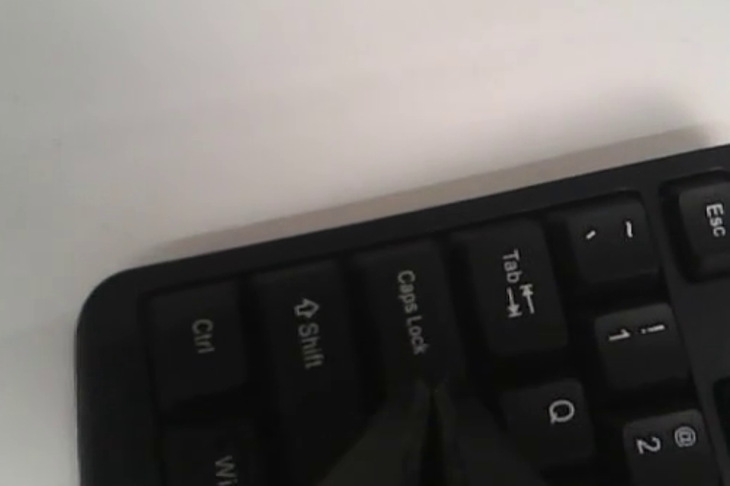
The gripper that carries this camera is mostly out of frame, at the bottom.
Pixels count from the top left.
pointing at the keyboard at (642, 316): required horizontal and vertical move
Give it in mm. 36 to the right; 23 up
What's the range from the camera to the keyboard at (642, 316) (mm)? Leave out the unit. 123
